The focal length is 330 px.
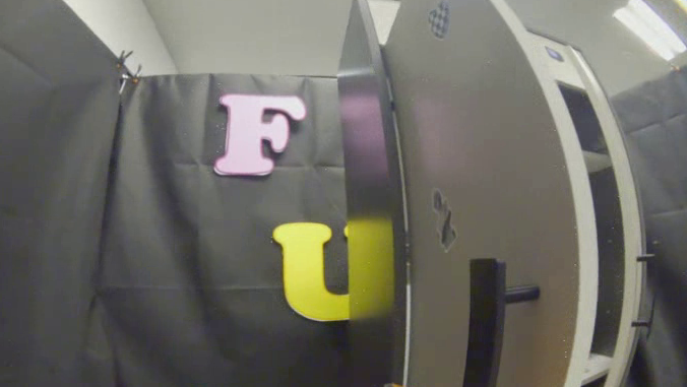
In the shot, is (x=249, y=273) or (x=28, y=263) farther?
(x=249, y=273)

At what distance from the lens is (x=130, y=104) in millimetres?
973

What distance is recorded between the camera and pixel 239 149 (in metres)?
1.021

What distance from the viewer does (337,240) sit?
3.297 feet

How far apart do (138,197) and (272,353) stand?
710 mm

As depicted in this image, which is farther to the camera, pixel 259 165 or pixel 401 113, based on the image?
pixel 259 165

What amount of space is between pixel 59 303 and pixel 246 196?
676 mm

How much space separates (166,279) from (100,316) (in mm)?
272

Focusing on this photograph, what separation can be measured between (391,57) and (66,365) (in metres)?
1.090

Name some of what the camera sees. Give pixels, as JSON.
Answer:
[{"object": "black bar handle", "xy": [484, 335]}]

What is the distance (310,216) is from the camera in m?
1.009

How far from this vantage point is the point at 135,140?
93.8 centimetres

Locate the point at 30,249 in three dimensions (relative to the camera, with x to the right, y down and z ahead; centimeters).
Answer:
(-74.6, 12.6, 49.8)

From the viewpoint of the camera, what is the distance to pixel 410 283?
40.0cm

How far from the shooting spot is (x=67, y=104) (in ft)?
2.193

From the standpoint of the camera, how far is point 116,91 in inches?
36.99

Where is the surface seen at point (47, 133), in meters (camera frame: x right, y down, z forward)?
(-0.772, -0.223, 0.586)

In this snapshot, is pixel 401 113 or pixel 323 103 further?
pixel 323 103
